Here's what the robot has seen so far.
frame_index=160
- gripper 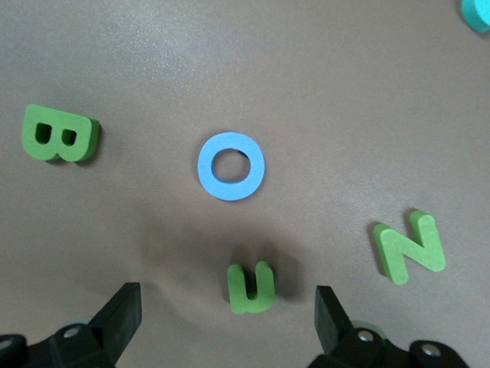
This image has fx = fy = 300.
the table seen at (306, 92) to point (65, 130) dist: 5 inches.
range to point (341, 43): 6 inches.
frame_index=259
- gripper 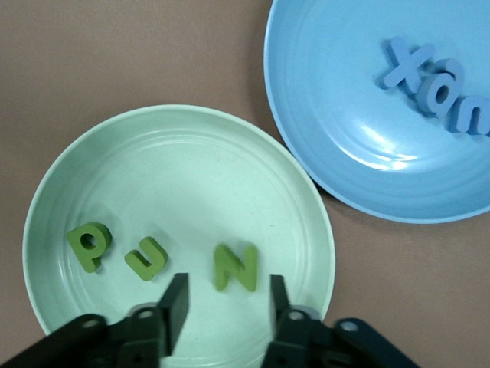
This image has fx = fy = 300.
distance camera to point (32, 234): 7 inches.
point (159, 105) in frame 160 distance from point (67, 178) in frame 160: 2 inches.
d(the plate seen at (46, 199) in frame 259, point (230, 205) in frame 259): 5 inches.
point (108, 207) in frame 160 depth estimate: 6 inches.
